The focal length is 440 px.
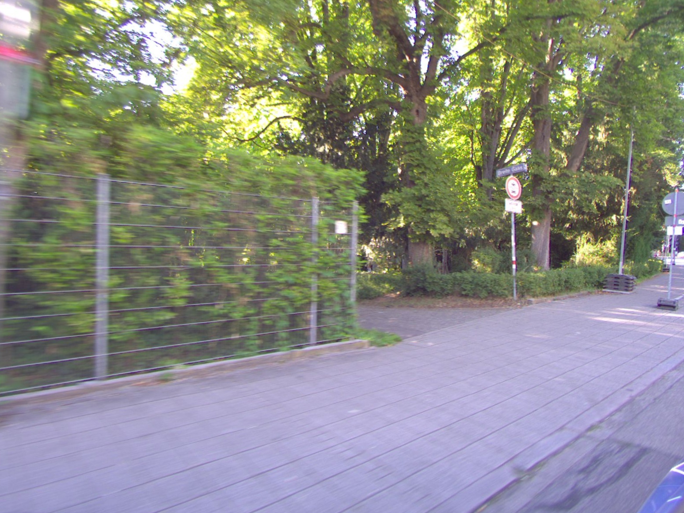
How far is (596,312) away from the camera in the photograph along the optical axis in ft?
32.2

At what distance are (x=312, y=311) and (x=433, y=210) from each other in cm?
888

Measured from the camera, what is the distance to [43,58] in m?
1.67

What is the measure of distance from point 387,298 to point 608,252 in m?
11.3

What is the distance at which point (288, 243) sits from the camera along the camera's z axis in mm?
5950

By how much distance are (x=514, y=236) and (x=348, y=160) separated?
10.9 m

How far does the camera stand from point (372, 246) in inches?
619

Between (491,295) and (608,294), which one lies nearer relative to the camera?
(491,295)

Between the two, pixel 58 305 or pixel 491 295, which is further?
pixel 491 295

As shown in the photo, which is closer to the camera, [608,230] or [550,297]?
[550,297]

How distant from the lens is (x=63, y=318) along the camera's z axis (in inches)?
159

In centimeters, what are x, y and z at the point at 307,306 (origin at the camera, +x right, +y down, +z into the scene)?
(-45, 63, 580)

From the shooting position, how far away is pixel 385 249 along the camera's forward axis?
1557cm

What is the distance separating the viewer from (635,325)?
8.49m

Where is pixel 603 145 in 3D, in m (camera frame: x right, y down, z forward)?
(11.13, -4.55, 18.82)

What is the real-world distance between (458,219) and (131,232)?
12.2 m

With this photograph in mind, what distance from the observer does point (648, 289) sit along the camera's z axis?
50.2 ft

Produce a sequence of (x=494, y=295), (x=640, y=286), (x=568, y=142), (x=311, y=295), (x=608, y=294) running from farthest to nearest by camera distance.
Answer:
1. (x=568, y=142)
2. (x=640, y=286)
3. (x=608, y=294)
4. (x=494, y=295)
5. (x=311, y=295)

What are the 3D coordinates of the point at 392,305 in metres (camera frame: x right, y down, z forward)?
(1.49, 1.40, 13.05)

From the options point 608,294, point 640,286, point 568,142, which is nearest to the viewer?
point 608,294

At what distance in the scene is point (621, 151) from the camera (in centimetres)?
1751

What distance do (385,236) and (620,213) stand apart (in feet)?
34.0

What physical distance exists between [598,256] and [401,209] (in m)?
10.4
